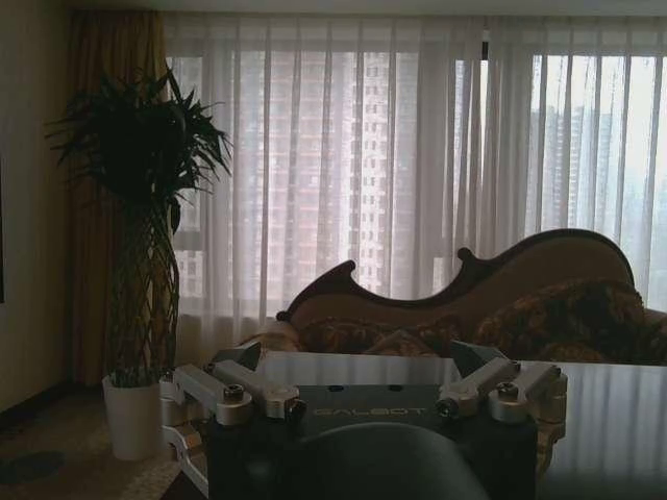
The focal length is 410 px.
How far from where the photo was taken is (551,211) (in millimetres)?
2501

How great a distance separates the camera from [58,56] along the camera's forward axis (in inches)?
90.08

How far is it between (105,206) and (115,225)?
0.122 m

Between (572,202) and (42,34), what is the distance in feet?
10.346

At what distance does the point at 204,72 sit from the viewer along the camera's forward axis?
8.199ft

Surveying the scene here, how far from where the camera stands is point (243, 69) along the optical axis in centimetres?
249.1

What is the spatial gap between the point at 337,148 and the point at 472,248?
1.033m

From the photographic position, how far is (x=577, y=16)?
2357 millimetres

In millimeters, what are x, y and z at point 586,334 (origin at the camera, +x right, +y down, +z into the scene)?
(1007, 319, 1625)

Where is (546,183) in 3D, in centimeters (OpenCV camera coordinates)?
(130.1, -43.7, 249.6)

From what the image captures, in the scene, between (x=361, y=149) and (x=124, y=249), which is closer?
(x=124, y=249)

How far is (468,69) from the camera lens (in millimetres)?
2466

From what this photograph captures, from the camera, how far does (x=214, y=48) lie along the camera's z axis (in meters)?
2.490

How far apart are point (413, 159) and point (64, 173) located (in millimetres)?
2060

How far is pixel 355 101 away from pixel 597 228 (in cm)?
166.5

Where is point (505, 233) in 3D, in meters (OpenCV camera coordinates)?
(1.056, -0.132, 2.515)

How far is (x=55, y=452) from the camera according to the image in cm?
185.5

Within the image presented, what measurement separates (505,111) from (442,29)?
627mm

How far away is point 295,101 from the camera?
2.493m

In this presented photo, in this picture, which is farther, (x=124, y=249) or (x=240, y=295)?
(x=240, y=295)

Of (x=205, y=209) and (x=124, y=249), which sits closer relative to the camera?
(x=124, y=249)
